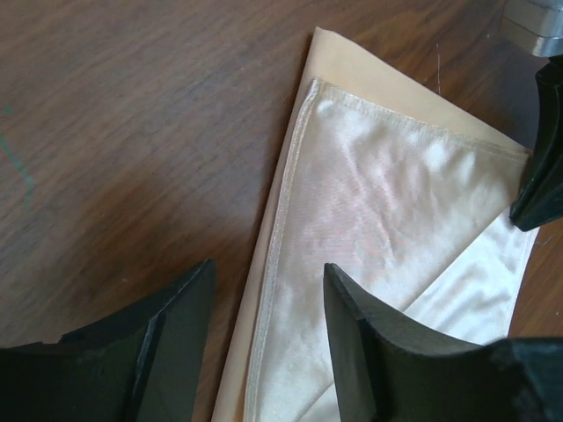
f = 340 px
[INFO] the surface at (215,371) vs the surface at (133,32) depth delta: 34 mm.
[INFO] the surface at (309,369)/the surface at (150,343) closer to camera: The surface at (150,343).
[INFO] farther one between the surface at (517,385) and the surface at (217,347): The surface at (217,347).
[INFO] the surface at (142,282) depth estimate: 158 mm.
